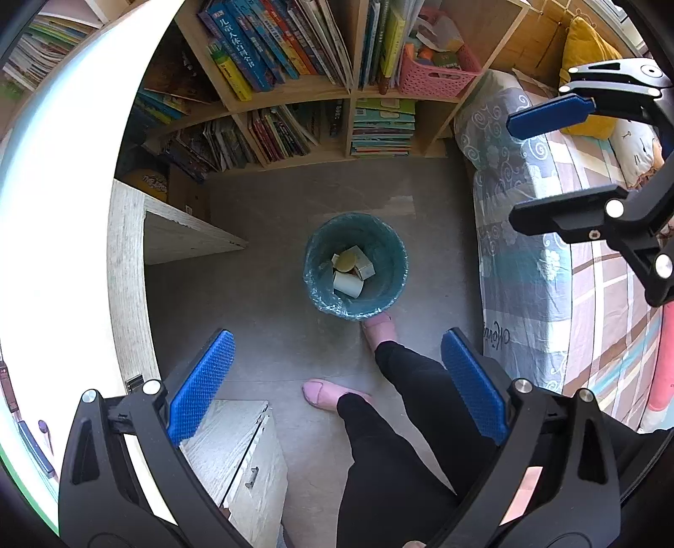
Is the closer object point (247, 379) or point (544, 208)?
point (544, 208)

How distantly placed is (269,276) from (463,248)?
2.231 feet

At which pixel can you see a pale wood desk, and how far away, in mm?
(127, 269), 240 mm

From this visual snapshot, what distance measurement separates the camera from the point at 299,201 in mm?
847

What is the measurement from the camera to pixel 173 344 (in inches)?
31.10

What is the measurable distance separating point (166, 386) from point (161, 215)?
37.4 cm

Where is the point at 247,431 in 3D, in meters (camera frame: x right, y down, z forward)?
(-0.254, 0.459, 0.591)

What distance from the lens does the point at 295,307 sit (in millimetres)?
826

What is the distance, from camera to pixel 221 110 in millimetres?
479

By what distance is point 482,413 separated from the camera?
65 mm

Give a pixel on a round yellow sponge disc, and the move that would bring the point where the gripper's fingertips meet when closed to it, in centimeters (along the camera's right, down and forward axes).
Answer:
(346, 261), offset (2.2, -4.8, 62.1)

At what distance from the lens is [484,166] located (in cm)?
63.5

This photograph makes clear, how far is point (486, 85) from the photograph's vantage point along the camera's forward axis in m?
0.498

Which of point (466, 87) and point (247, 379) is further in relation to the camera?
point (247, 379)

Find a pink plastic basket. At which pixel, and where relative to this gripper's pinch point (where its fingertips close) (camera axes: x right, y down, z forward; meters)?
(438, 71), offset (0.202, -0.426, 0.257)

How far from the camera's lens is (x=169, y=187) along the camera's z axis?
0.549 meters

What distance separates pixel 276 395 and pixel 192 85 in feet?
3.094

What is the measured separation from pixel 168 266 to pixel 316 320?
57.9 cm

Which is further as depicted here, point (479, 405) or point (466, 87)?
point (466, 87)

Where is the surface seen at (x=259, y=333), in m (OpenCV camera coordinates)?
(-0.261, 0.221, 0.814)
